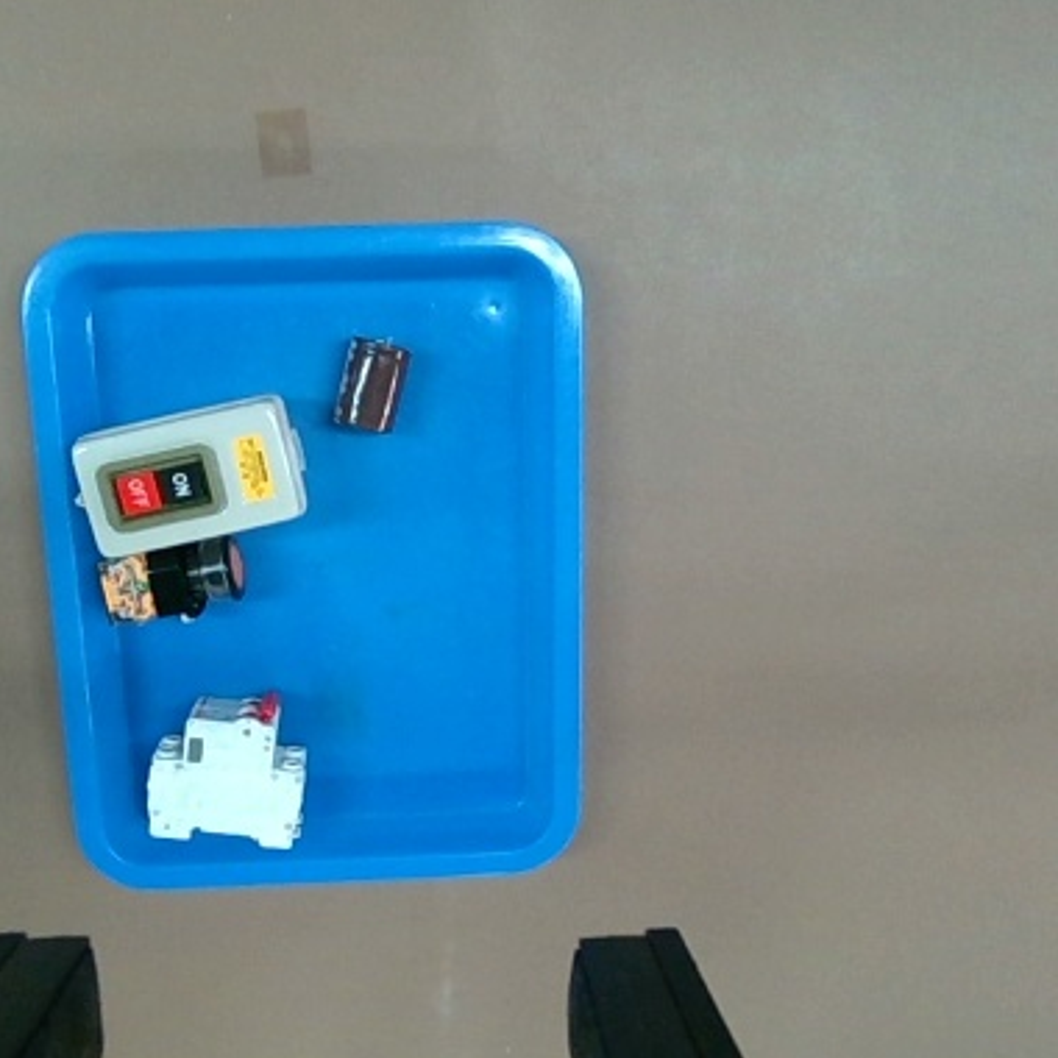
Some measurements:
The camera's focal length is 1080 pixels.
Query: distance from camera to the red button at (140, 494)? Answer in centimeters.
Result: I'd estimate 49.5 cm.
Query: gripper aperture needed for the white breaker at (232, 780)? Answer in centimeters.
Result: Somewhere near 7.9 cm.
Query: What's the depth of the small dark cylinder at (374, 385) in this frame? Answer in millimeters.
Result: 520 mm, roughly.
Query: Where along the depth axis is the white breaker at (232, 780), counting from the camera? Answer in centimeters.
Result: 54.7 cm or so.
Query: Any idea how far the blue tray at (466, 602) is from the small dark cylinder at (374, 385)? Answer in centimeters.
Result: It's about 12.6 cm.
